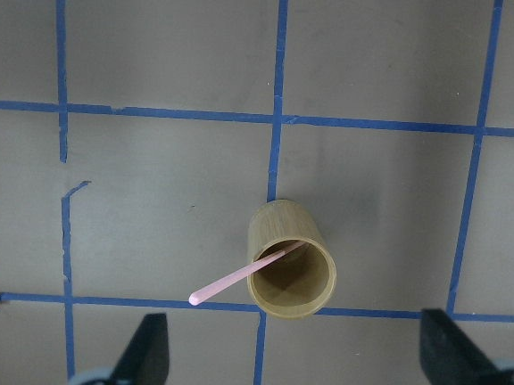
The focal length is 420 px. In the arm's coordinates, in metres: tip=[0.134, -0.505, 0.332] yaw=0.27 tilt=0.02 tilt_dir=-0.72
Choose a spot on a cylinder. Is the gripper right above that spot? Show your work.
Cylinder: at (281, 222)
Where the gripper would land: (267, 182)
Gap right in the image ≈ 0.011 m
Gap up in the image ≈ -0.027 m
Image right, in the arm's axes = (cos(yaw), sin(yaw)) = (cos(0.27), sin(0.27)) = (0.964, 0.267)
Image up, in the arm's axes = (-sin(yaw), cos(yaw)) = (-0.267, 0.964)
Move = gap right × image right + gap up × image up = 0.011 × (0.964, 0.267) + (-0.027) × (-0.267, 0.964) = (0.018, -0.023) m
Goal = tip + move = (0.134, -0.505) + (0.018, -0.023) = (0.152, -0.528) m
Length of the move = √(0.018² + (-0.023)²) = 0.029 m
Lined up (within 0.02 m)? 0.029 ≥ 0.02, so no
